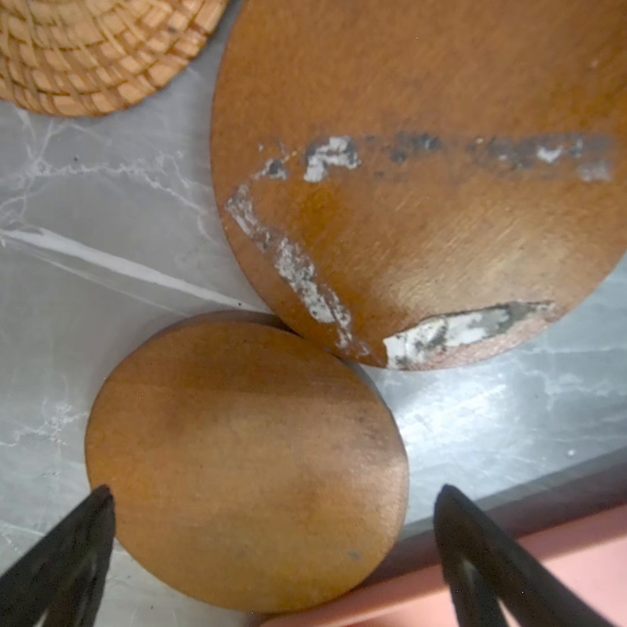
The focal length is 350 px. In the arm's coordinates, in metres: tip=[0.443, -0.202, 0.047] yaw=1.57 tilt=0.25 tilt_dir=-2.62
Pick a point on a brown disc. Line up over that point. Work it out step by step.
Brown disc: at (442, 144)
Spot straight below the gripper: (280, 457)
Error right in the image ≈ 0.040 m
Error up in the image ≈ 0.087 m
Image right, in the arm's axes = (cos(yaw), sin(yaw)) = (cos(1.57), sin(1.57)) = (0.001, 1.000)
Image up, in the arm's axes = (-sin(yaw), cos(yaw)) = (-1.000, 0.001)
Move = error right · image right + error up · image up = 0.040 · (0.001, 1.000) + 0.087 · (-1.000, 0.001) = (-0.087, 0.040) m
New position = tip + move = (0.443, -0.202) + (-0.087, 0.040) = (0.356, -0.162) m
Distance to move = √((-0.087)² + 0.040²) = 0.096 m
Lined up before the move (within 0.02 m)? 0.096 ≥ 0.02, so no
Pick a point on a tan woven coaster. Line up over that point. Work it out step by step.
Tan woven coaster: at (66, 57)
Spot straight below the gripper: (280, 457)
Error right in the image ≈ -0.058 m
Error up in the image ≈ 0.111 m
Image right, in the arm's axes = (cos(yaw), sin(yaw)) = (cos(1.57), sin(1.57)) = (0.001, 1.000)
Image up, in the arm's axes = (-sin(yaw), cos(yaw)) = (-1.000, 0.001)
Move = error right · image right + error up · image up = -0.058 · (0.001, 1.000) + 0.111 · (-1.000, 0.001) = (-0.111, -0.058) m
New position = tip + move = (0.443, -0.202) + (-0.111, -0.058) = (0.332, -0.260) m
Distance to move = √((-0.111)² + (-0.058)²) = 0.125 m
Lined up before the move (within 0.02 m)? 0.125 ≥ 0.02, so no
